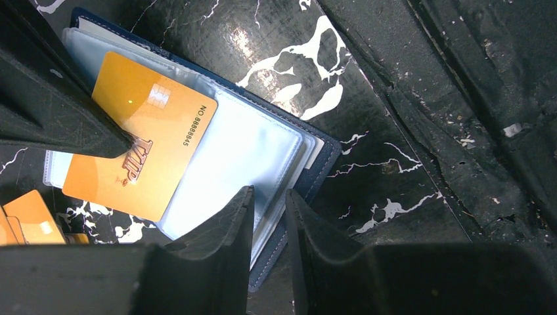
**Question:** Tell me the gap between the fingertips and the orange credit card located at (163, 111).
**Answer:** approx 6.8 cm

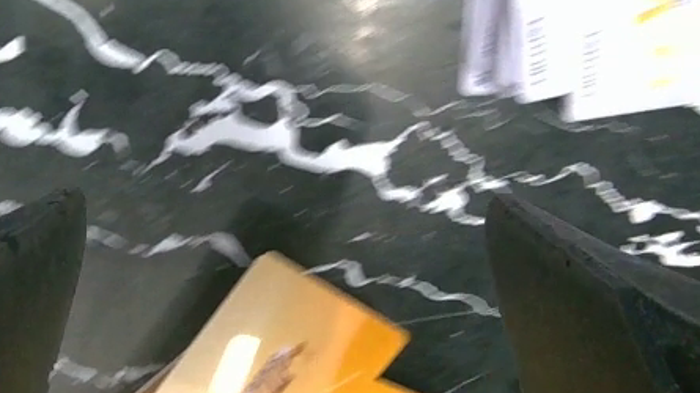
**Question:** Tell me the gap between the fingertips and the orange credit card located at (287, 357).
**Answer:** approx 6.7 cm

